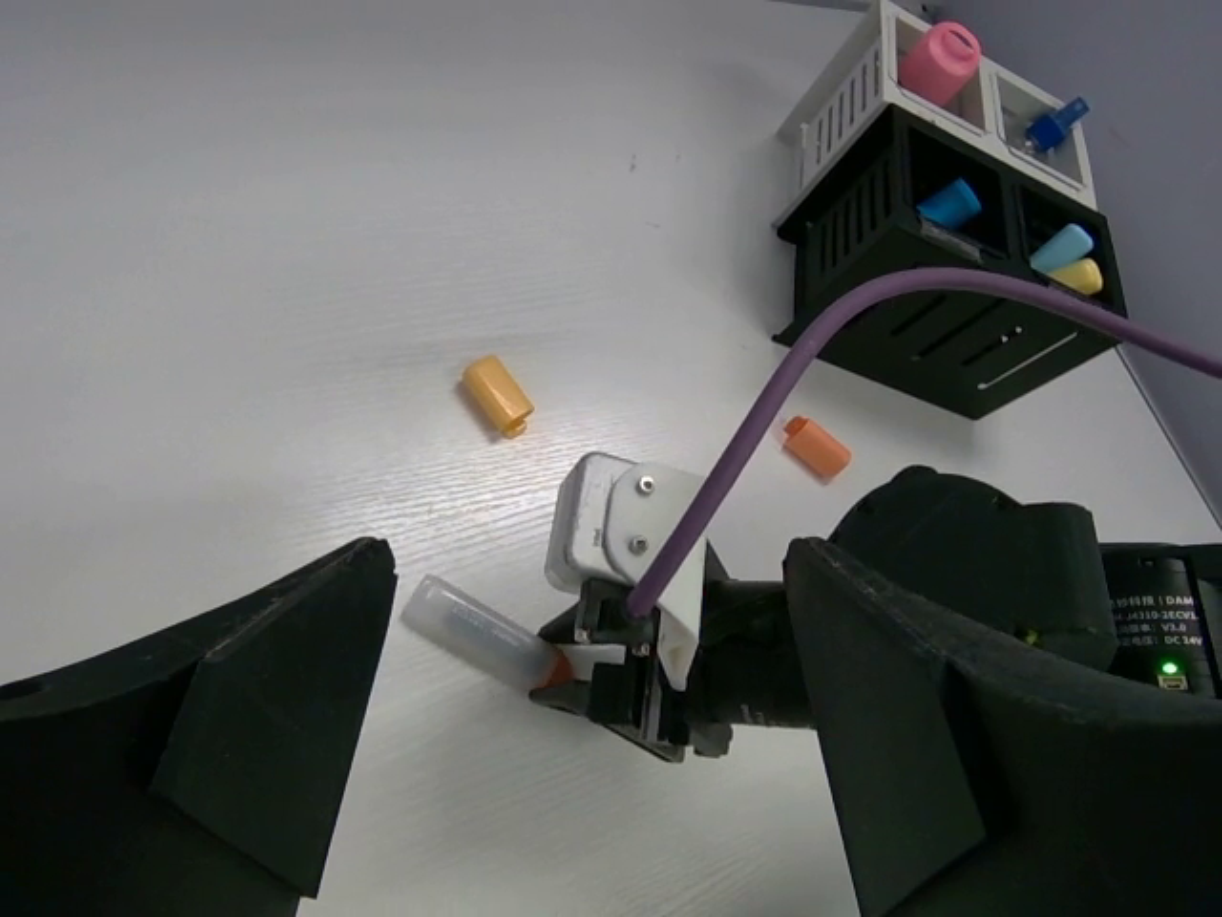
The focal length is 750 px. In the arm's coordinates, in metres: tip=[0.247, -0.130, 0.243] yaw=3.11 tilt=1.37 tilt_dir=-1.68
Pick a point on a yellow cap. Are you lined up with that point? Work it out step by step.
Yellow cap: pixel (489, 383)
Spot straight below the gripper: (413, 714)
Gap right in the image ~ 0.017 m
Gap up in the image ~ 0.170 m
Image right, in the arm's axes = (cos(yaw), sin(yaw)) = (cos(3.11), sin(3.11)) = (-1.000, 0.032)
Image up, in the arm's axes = (-sin(yaw), cos(yaw)) = (-0.032, -1.000)
Move = gap right * image right + gap up * image up = 0.017 * (-1.000, 0.032) + 0.170 * (-0.032, -1.000) = (-0.022, -0.169) m
New position = tip + move = (0.247, -0.130) + (-0.022, -0.169) = (0.225, -0.299) m
Distance to move = sqrt((-0.022)**2 + (-0.169)**2) = 0.170 m
Lined up (within 0.02 m)? 0.170 >= 0.02, so no
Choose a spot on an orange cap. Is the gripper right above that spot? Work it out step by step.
Orange cap: pixel (812, 444)
Spot straight below the gripper: (413, 714)
Gap right in the image ~ 0.229 m
Gap up in the image ~ 0.176 m
Image right, in the arm's axes = (cos(yaw), sin(yaw)) = (cos(3.11), sin(3.11)) = (-1.000, 0.032)
Image up, in the arm's axes = (-sin(yaw), cos(yaw)) = (-0.032, -1.000)
Move = gap right * image right + gap up * image up = 0.229 * (-1.000, 0.032) + 0.176 * (-0.032, -1.000) = (-0.235, -0.169) m
New position = tip + move = (0.247, -0.130) + (-0.235, -0.169) = (0.012, -0.299) m
Distance to move = sqrt((-0.235)**2 + (-0.169)**2) = 0.289 m
Lined up (within 0.02 m)? 0.289 >= 0.02, so no
